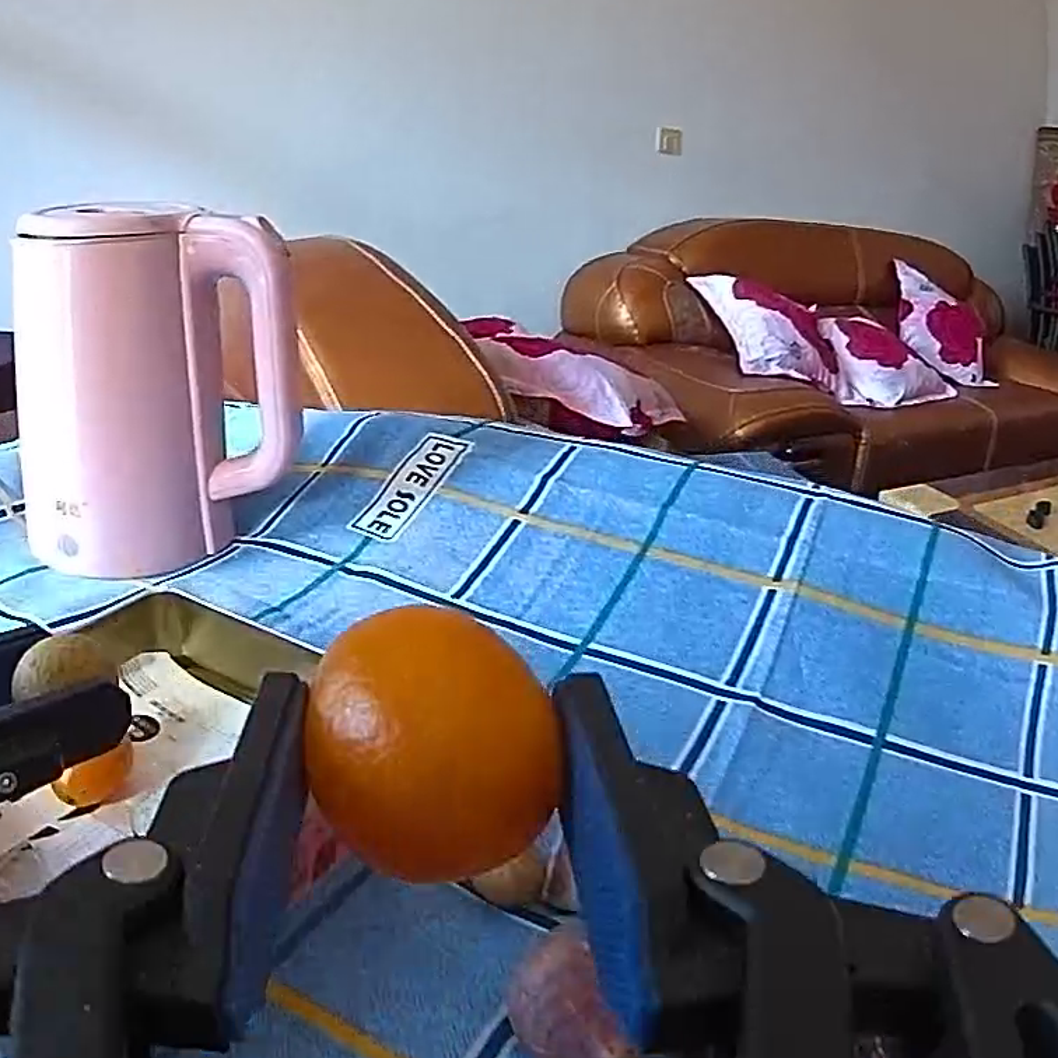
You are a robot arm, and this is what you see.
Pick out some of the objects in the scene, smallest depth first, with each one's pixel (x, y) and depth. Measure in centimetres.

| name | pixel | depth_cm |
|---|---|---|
| pink electric kettle | [126, 472] | 48.5 |
| brown leather sofa | [371, 336] | 130.6 |
| pink and white pillow | [580, 389] | 156.6 |
| pink and white pillow | [773, 333] | 223.7 |
| pink and white pillow | [878, 368] | 231.5 |
| pink and white pillow | [946, 332] | 264.6 |

